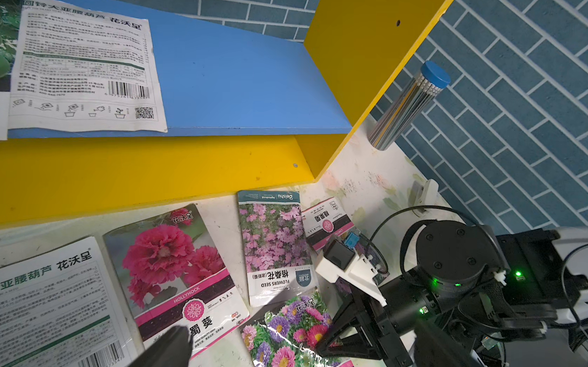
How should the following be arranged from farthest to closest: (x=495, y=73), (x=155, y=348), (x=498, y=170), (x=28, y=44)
(x=498, y=170) → (x=495, y=73) → (x=28, y=44) → (x=155, y=348)

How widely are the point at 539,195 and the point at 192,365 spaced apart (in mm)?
769

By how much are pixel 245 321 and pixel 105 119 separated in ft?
0.845

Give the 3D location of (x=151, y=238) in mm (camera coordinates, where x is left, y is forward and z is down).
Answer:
(184, 309, 67)

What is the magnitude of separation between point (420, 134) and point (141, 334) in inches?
29.58

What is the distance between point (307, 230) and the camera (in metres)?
0.410

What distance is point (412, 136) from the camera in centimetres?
71.1

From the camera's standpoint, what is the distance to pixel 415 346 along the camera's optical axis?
0.288 ft

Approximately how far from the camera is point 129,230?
306 mm

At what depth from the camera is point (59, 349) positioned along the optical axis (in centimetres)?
22.8

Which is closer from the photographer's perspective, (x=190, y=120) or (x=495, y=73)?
(x=190, y=120)

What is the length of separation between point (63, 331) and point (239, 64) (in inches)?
13.67

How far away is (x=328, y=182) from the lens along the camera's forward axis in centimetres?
49.3

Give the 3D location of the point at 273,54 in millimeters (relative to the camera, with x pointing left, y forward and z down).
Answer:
(32, 394, -196)

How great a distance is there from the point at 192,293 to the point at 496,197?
0.735m

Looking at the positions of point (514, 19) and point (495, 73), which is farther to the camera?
point (495, 73)

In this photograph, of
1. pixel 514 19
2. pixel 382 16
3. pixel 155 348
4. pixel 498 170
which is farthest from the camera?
pixel 498 170

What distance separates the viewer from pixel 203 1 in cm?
52.4

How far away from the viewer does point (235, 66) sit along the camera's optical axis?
13.20 inches

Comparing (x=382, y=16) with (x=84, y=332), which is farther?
(x=382, y=16)

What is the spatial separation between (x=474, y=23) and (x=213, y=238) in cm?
69.9

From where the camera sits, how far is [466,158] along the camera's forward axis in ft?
2.051

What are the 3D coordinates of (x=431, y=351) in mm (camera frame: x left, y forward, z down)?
(-47, 77, 54)
